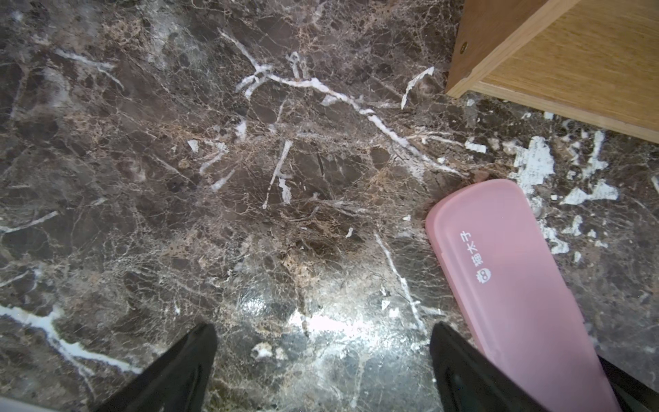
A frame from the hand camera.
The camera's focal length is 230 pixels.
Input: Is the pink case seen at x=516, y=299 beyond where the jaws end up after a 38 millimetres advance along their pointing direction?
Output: Yes
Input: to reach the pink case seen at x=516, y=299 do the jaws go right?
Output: Yes
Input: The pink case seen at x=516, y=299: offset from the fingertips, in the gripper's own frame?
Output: 143 millimetres to the right, 47 millimetres down and 60 millimetres forward
